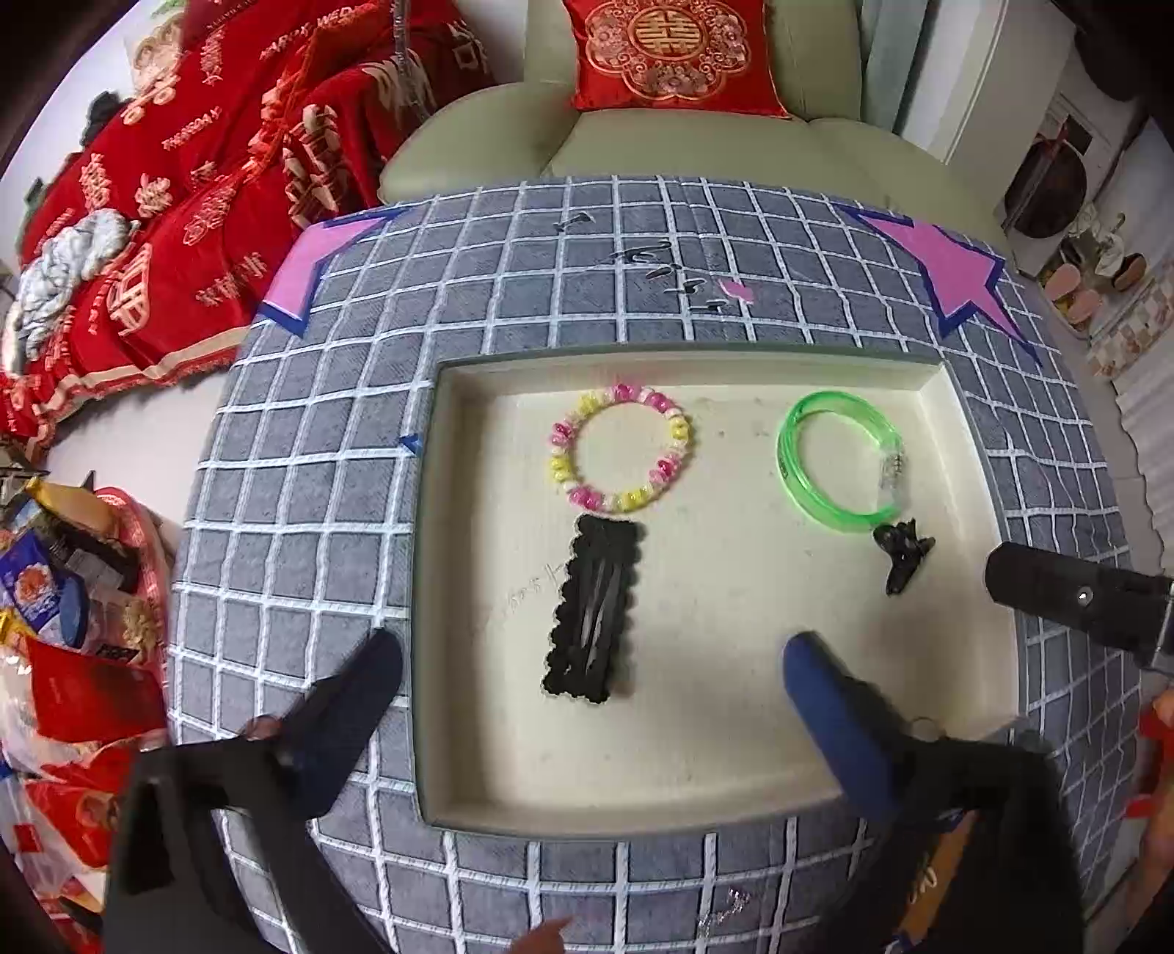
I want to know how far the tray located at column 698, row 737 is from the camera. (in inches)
7 inches
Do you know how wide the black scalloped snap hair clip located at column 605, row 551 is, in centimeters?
3 centimeters
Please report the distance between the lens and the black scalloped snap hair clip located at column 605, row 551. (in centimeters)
20 centimeters
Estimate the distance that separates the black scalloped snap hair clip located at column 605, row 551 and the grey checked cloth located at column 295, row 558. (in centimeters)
17 centimeters
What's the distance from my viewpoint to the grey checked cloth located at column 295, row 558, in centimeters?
21 centimeters
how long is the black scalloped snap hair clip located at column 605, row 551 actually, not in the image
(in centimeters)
8 centimeters
